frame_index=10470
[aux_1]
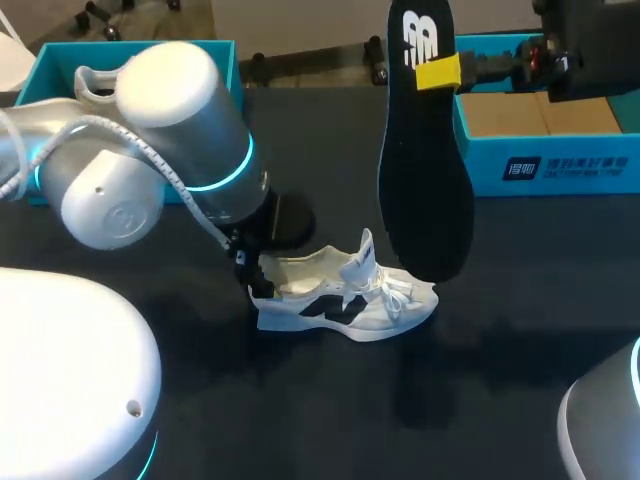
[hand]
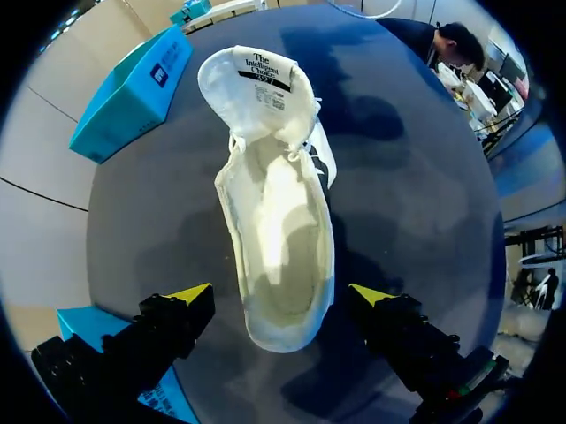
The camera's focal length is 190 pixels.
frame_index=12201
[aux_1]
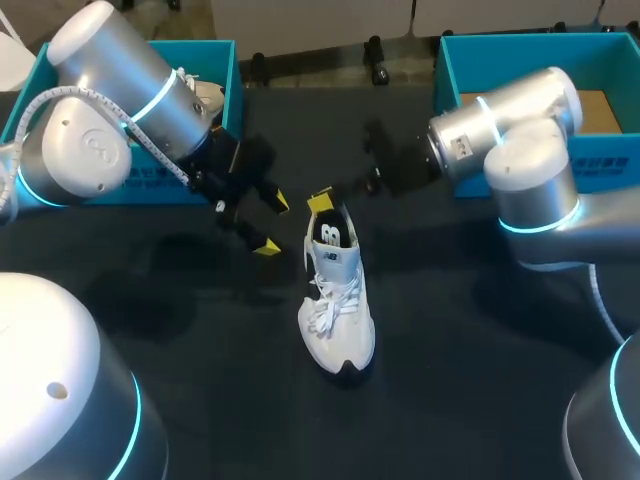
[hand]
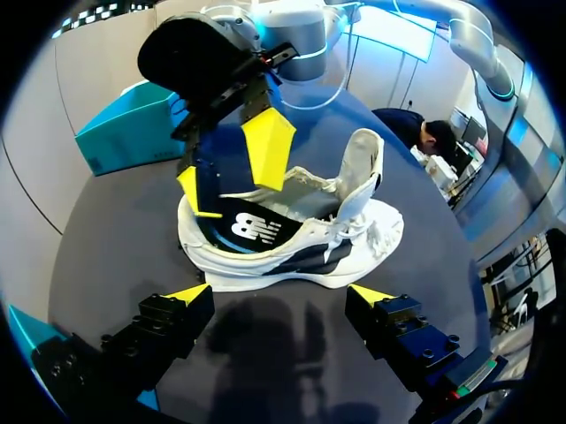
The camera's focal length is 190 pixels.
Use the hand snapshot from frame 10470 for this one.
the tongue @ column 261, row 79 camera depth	9.0 cm.
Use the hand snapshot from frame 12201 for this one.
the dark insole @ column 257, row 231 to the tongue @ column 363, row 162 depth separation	2.9 cm.
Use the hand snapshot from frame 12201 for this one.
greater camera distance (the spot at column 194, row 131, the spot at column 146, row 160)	The spot at column 146, row 160.
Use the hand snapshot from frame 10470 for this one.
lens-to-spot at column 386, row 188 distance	21.0 cm.
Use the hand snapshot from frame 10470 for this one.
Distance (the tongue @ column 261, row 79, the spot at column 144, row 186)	30.6 cm.
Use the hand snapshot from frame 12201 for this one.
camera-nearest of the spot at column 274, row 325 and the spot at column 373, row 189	The spot at column 373, row 189.
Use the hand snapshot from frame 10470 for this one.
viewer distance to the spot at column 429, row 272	17.9 cm.
